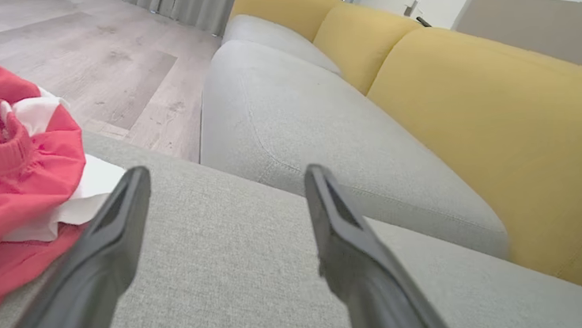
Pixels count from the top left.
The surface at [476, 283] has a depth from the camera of 0.439 m.
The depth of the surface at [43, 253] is 0.200 m.
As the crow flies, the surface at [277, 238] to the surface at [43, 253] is 0.196 m.
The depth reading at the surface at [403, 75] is 1.523 m.
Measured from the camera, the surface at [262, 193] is 0.434 m away.
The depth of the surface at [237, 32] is 1.970 m.
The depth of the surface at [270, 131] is 0.720 m.
